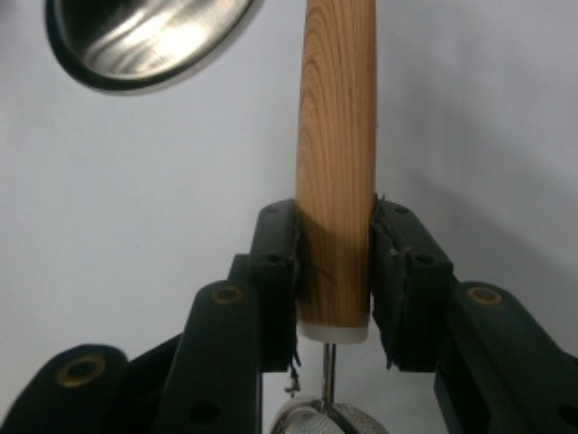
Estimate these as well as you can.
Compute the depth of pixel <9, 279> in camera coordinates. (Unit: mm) Approximately 207 mm.
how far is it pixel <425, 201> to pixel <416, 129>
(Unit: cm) Approximately 2.9 cm.
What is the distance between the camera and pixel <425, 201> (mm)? Approximately 146 mm.
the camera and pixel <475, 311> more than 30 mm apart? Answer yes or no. Yes.
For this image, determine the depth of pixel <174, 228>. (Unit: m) Approximately 0.179 m.
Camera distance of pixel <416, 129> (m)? Approximately 0.151 m.
